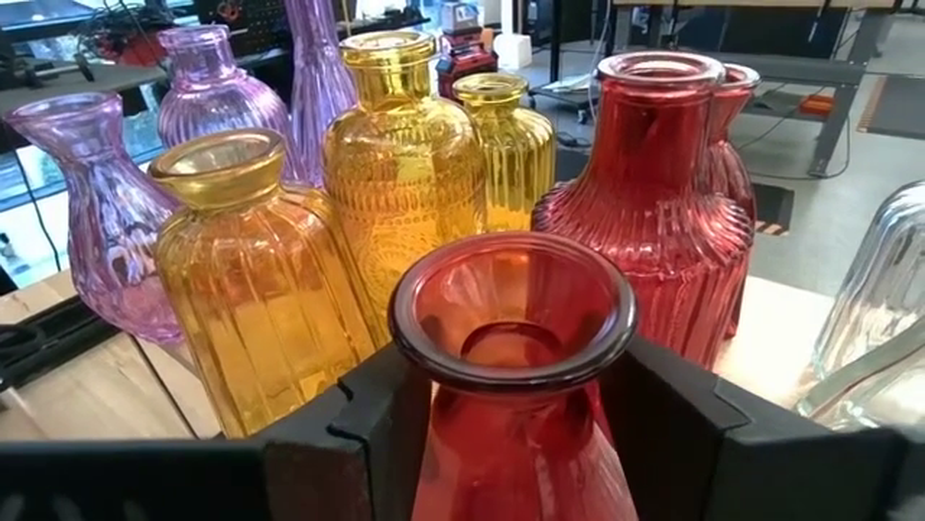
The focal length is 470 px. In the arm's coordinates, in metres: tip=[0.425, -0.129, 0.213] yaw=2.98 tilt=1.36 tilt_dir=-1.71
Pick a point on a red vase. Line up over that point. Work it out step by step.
Red vase: at (512, 310)
Spot straight below the gripper: (517, 342)
Offset right in the image ~ -0.001 m
Offset up in the image ~ 0.000 m
Image right, in the arm's axes = (cos(yaw), sin(yaw)) = (cos(2.98), sin(2.98)) = (-0.987, 0.161)
Image up, in the arm's axes = (-sin(yaw), cos(yaw)) = (-0.161, -0.987)
Move = offset right * image right + offset up * image up = -0.001 * (-0.987, 0.161) + 0.000 * (-0.161, -0.987) = (0.001, 0.000) m
Goal = tip + move = (0.425, -0.129) + (0.001, 0.000) = (0.426, -0.129) m
Distance to move = sqrt(0.001**2 + 0.000**2) = 0.001 m
Lined up before moving (within 0.02 m)? 0.001 < 0.02, so yes
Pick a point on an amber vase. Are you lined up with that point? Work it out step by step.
Amber vase: at (402, 154)
Spot straight below the gripper: (517, 342)
Offset right in the image ~ -0.034 m
Offset up in the image ~ 0.077 m
Image right, in the arm's axes = (cos(yaw), sin(yaw)) = (cos(2.98), sin(2.98)) = (-0.987, 0.161)
Image up, in the arm's axes = (-sin(yaw), cos(yaw)) = (-0.161, -0.987)
Move = offset right * image right + offset up * image up = -0.034 * (-0.987, 0.161) + 0.077 * (-0.161, -0.987) = (0.021, -0.081) m
Goal = tip + move = (0.425, -0.129) + (0.021, -0.081) = (0.446, -0.210) m
Distance to move = sqrt(0.021**2 + (-0.081)**2) = 0.084 m
Lined up (within 0.02 m)? 0.084 >= 0.02, so no
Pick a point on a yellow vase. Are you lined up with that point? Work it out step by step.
Yellow vase: at (281, 323)
Spot straight below the gripper: (517, 342)
Offset right in the image ~ -0.066 m
Offset up in the image ~ 0.022 m
Image right, in the arm's axes = (cos(yaw), sin(yaw)) = (cos(2.98), sin(2.98)) = (-0.987, 0.161)
Image up, in the arm's axes = (-sin(yaw), cos(yaw)) = (-0.161, -0.987)
Move = offset right * image right + offset up * image up = -0.066 * (-0.987, 0.161) + 0.022 * (-0.161, -0.987) = (0.062, -0.032) m
Goal = tip + move = (0.425, -0.129) + (0.062, -0.032) = (0.487, -0.161) m
Distance to move = sqrt(0.062**2 + (-0.032)**2) = 0.070 m
Lined up (within 0.02 m)? 0.070 >= 0.02, so no
